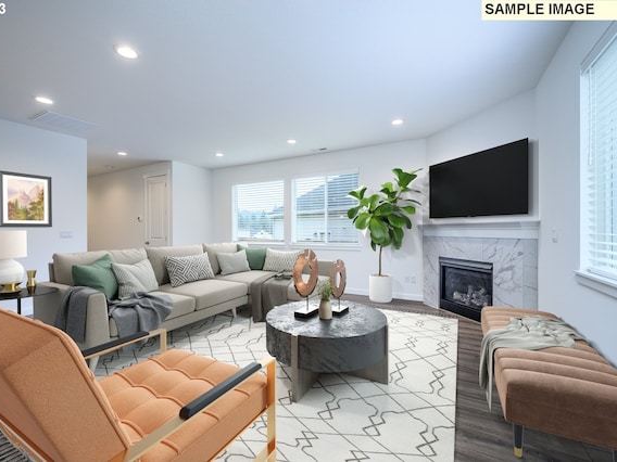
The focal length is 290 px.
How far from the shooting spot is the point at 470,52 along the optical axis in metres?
2.32

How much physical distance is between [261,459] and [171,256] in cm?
274

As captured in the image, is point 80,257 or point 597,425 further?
point 80,257

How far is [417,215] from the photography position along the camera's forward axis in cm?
457

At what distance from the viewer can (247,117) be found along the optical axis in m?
3.60

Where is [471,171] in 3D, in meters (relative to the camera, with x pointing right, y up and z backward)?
(2.03, 0.74, -3.58)

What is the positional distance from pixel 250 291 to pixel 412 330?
6.49 ft

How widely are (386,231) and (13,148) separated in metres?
5.22

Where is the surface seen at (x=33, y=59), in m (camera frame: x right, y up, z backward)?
(-2.24, 1.40, -2.29)

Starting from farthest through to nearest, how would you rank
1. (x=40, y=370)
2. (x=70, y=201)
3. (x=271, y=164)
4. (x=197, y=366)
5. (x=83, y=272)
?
(x=271, y=164)
(x=70, y=201)
(x=83, y=272)
(x=197, y=366)
(x=40, y=370)

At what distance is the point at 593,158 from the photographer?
1958mm

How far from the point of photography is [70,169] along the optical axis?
4310 mm

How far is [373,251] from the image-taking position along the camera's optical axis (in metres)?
4.90

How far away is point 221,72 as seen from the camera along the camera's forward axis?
2.54 metres

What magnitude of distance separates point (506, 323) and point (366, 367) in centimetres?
108

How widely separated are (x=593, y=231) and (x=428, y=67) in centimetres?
178

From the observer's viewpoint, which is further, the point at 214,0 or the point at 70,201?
the point at 70,201

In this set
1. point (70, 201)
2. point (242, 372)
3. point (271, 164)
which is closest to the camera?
point (242, 372)

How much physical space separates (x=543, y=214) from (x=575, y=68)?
122 cm

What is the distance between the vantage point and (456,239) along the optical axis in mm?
3927

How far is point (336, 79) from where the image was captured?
2706mm

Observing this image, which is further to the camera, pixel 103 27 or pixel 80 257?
pixel 80 257

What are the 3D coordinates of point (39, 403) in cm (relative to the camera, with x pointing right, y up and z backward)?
(-64, -41, -67)
